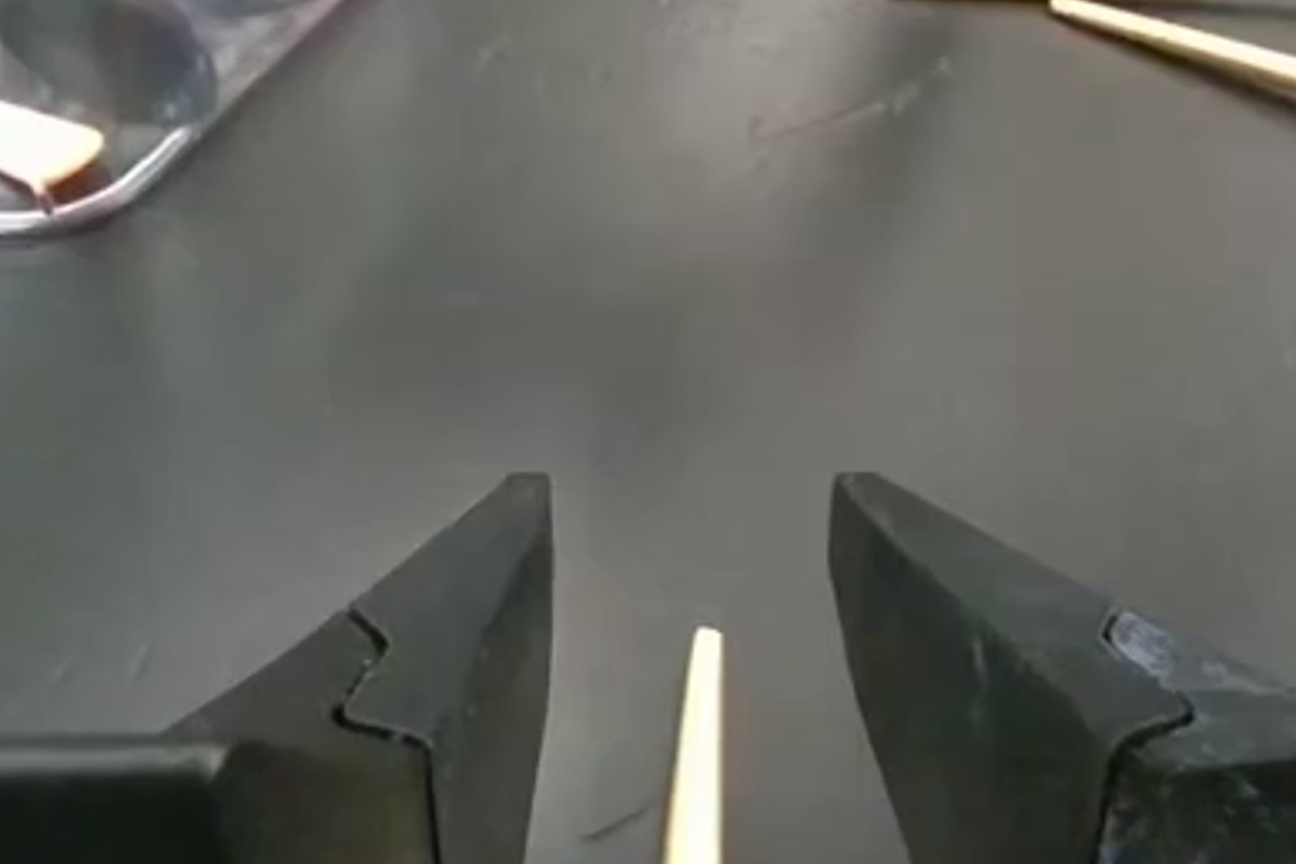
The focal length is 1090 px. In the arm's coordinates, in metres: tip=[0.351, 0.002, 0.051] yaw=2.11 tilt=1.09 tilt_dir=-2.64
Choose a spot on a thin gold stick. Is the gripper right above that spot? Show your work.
Thin gold stick: pixel (691, 778)
Spot straight below the gripper: (639, 734)
Error right in the picture ≈ 0.007 m
Error up in the picture ≈ -0.006 m
Picture right, in the arm's axes = (cos(yaw), sin(yaw)) = (cos(2.11), sin(2.11)) = (-0.513, 0.858)
Picture up, in the arm's axes = (-sin(yaw), cos(yaw)) = (-0.858, -0.513)
Move = error right · picture right + error up · picture up = 0.007 · (-0.513, 0.858) + (-0.006) · (-0.858, -0.513) = (0.002, 0.009) m
Target = tip + move = (0.351, 0.002) + (0.002, 0.009) = (0.353, 0.011) m
Length of the move = √(0.002² + 0.009²) = 0.009 m
Lined up (within 0.02 m)? 0.009 < 0.02, so yes
